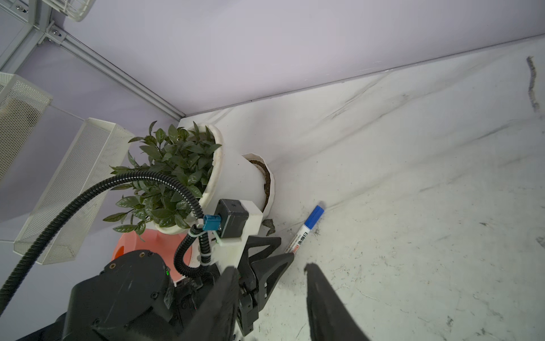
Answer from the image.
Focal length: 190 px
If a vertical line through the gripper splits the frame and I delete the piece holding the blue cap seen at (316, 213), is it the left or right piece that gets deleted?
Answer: right
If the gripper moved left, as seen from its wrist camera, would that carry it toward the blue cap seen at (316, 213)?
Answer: no
